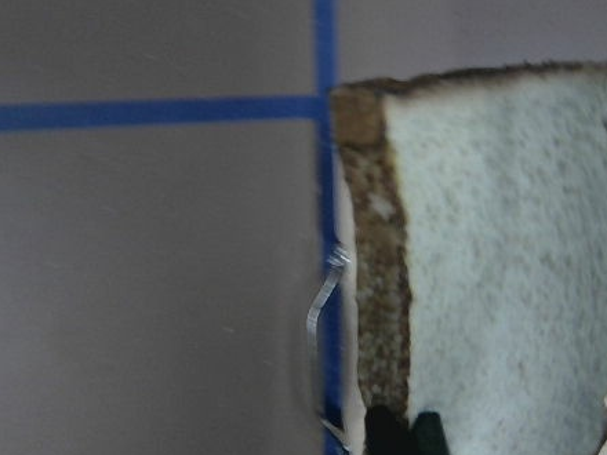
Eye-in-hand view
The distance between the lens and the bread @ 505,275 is 6.5 inches.
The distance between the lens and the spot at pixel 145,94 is 10.2 inches.
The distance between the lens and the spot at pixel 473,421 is 6.5 inches.
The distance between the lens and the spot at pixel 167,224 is 10.9 inches.
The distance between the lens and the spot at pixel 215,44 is 10.2 inches.
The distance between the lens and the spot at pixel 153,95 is 10.2 inches.
